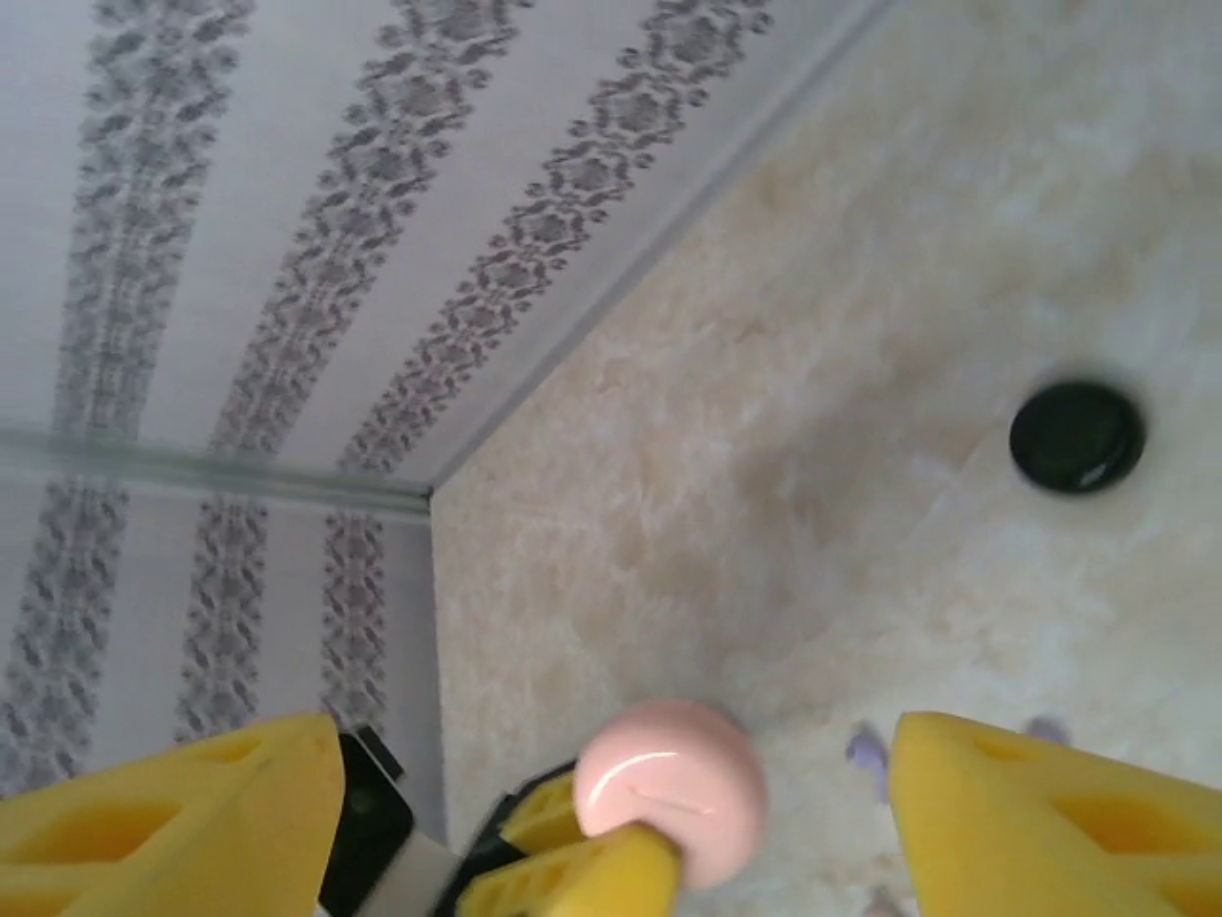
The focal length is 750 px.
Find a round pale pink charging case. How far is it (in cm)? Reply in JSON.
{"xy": [673, 768], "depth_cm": 18.0}
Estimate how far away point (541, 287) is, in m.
0.649
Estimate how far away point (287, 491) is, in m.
0.853
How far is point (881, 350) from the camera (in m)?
0.403
